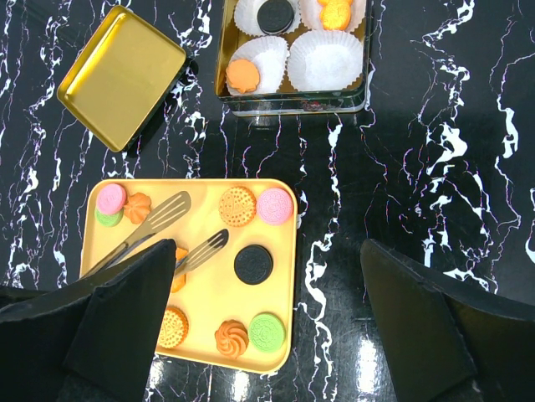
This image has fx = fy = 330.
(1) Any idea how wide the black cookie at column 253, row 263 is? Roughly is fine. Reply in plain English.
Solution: It measures about 5 centimetres.
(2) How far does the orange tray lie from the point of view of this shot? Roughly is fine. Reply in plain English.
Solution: Roughly 40 centimetres from the viewpoint.
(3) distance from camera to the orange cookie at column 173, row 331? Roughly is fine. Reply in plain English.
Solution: Estimated at 40 centimetres.
